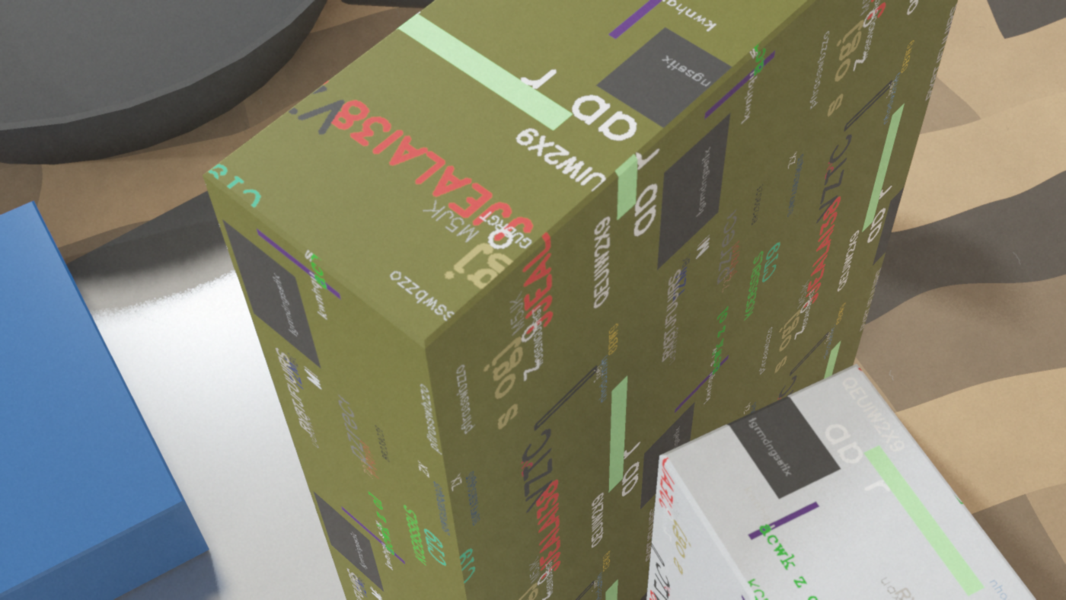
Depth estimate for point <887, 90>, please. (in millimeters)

~321 mm

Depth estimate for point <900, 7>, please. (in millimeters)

~297 mm

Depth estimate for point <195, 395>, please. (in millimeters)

~453 mm

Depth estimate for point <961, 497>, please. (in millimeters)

~425 mm

